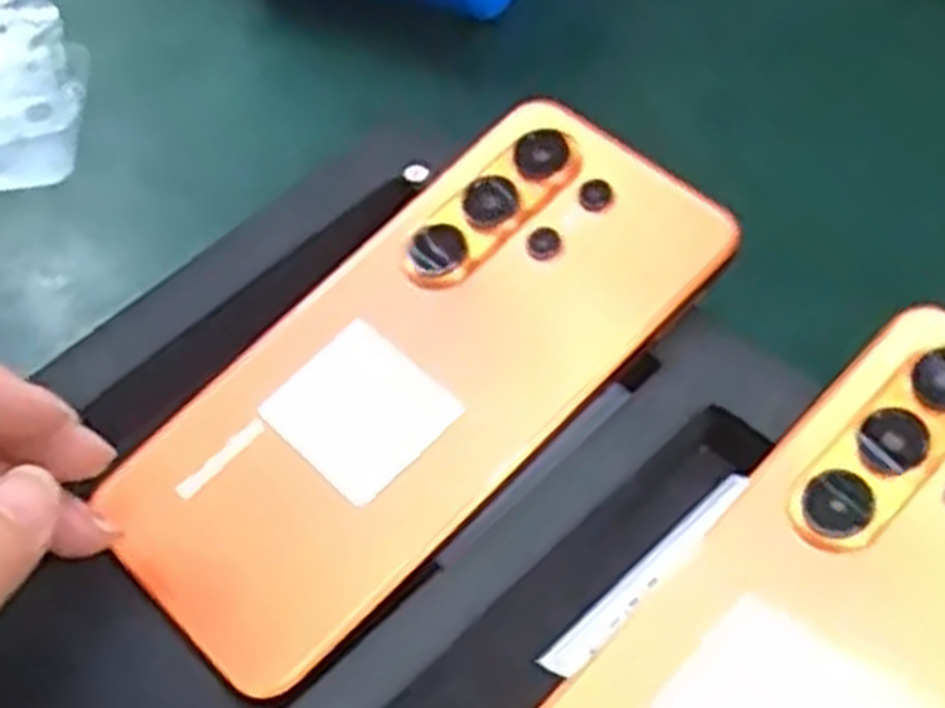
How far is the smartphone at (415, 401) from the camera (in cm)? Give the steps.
Opposite edges: (171, 624), (654, 162)
True size across the view ~ 16.9 cm
Size in pixels = sqrt((654 - 171)**2 + (624 - 162)**2) = 668 px
Focal length ~ 1200 px
Distance from the camera = focal length * true size / size in pixels = 1200 * 16.9 / 668 = 30.4 cm
